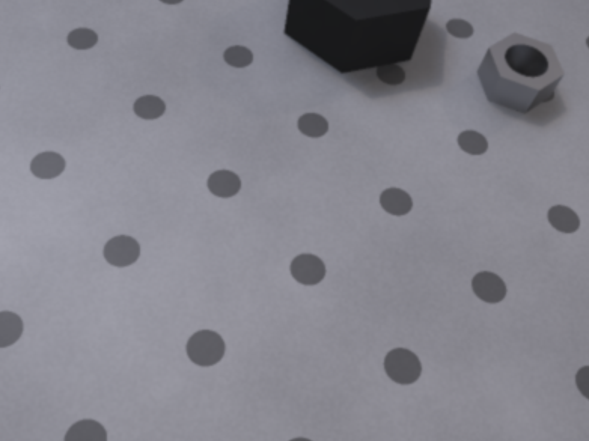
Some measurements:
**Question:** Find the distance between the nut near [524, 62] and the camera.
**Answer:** 17.3 cm

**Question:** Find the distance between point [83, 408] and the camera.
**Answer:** 11.9 cm

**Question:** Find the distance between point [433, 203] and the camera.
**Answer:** 15.2 cm

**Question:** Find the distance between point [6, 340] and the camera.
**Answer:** 12.4 cm

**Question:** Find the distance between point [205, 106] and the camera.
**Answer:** 15.8 cm

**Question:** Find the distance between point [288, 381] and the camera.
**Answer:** 12.7 cm

